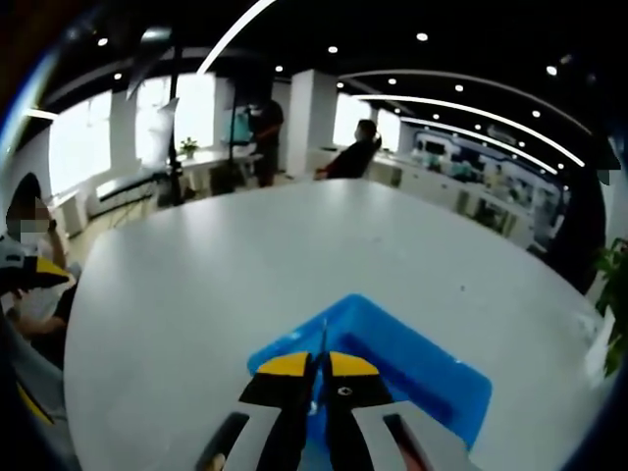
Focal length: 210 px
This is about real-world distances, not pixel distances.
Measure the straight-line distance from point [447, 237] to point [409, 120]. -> 6030 millimeters.
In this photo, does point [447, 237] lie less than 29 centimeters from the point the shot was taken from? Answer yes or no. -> No.
